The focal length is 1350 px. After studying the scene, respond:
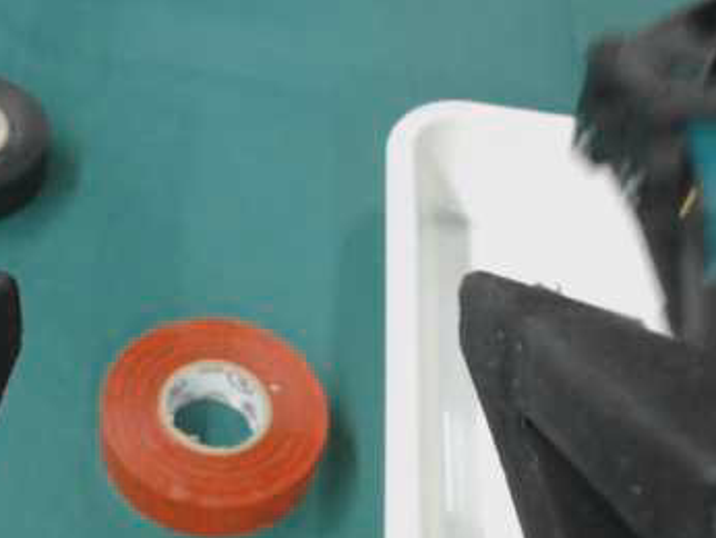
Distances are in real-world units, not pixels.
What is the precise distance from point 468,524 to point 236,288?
0.391 feet

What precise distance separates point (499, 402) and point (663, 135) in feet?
0.688

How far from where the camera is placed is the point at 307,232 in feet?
1.662

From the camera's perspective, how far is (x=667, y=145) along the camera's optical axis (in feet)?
1.109

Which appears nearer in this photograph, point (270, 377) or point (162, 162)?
point (270, 377)

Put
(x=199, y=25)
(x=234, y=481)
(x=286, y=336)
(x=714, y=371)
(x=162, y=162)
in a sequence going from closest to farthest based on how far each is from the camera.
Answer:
(x=714, y=371) < (x=234, y=481) < (x=286, y=336) < (x=162, y=162) < (x=199, y=25)

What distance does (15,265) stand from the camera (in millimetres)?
469

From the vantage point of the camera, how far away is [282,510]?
41.7 cm

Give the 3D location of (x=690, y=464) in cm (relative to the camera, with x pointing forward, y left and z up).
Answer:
(9.3, -2.2, -1.3)

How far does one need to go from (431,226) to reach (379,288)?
3.6 cm

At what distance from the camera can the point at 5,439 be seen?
421 mm

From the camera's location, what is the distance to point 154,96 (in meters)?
0.540

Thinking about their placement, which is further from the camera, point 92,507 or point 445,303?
point 445,303

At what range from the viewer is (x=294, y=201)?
516 millimetres

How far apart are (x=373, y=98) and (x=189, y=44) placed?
8.2 centimetres

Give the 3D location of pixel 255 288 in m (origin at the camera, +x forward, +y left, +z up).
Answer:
(0.483, 0.037, -0.007)

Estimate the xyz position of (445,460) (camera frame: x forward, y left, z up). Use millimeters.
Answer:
(447, -29, -63)

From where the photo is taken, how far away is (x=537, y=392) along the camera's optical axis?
12.9cm

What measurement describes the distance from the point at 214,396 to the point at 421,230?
109 millimetres

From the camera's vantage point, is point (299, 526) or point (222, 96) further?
point (222, 96)

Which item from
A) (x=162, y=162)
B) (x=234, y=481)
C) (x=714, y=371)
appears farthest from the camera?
(x=162, y=162)

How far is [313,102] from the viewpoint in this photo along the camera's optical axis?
55.6cm

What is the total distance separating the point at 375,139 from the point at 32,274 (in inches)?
6.15
